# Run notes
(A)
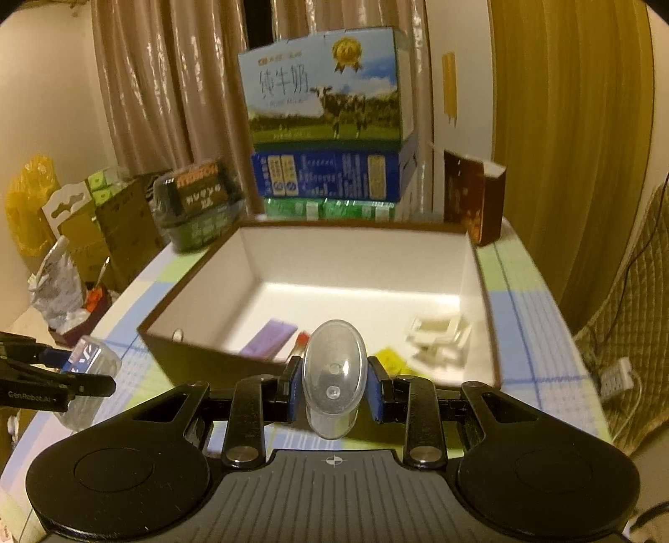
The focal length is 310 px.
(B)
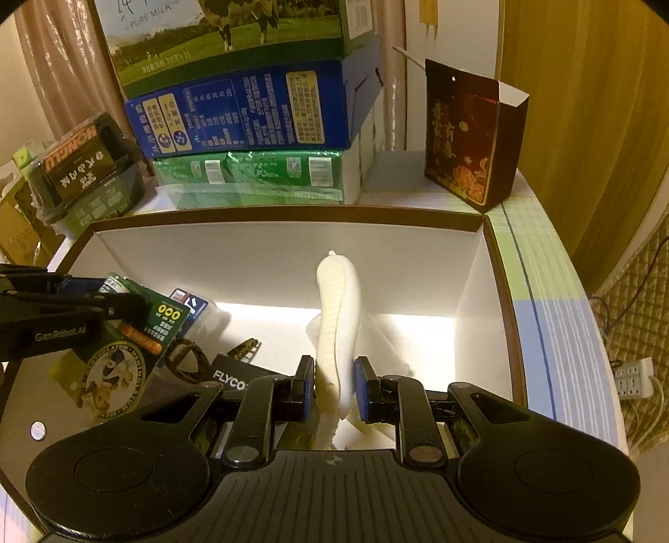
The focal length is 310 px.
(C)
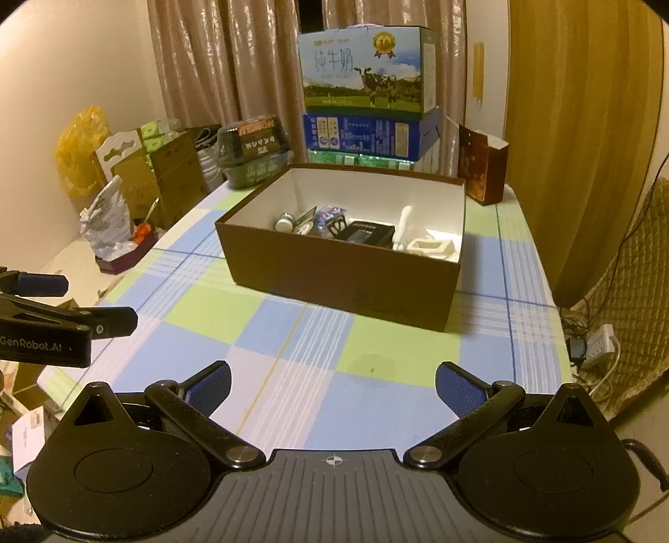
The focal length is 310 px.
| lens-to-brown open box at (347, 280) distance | 39.3 centimeters |
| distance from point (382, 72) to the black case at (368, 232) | 32.9 centimeters |
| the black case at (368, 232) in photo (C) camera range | 48.4 centimeters |
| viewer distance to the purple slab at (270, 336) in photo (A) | 41.1 centimeters |
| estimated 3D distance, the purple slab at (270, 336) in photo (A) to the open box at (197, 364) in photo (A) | 15.1 centimeters |
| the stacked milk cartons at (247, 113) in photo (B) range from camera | 25.8 centimeters |
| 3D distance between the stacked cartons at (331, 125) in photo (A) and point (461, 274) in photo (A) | 29.9 centimeters |
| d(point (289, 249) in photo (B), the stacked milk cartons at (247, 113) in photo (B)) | 15.4 centimeters |
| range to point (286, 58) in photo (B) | 20.4 centimeters |
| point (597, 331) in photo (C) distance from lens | 56.1 centimeters |
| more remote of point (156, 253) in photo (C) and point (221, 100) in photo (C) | Point (221, 100) in photo (C) |
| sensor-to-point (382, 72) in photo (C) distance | 48.9 centimeters |
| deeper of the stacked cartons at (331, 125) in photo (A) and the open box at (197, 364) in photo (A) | The stacked cartons |
